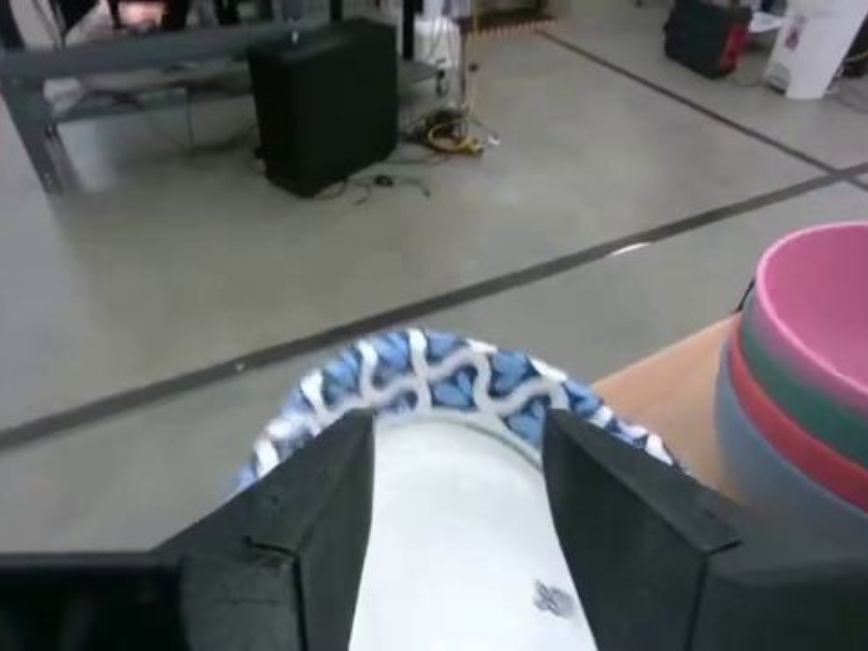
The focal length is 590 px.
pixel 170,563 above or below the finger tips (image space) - below
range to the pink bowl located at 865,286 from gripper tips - 29.4 centimeters
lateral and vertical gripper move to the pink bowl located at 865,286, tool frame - right 22.3 centimeters, down 2.4 centimeters
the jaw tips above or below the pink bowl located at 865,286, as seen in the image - below
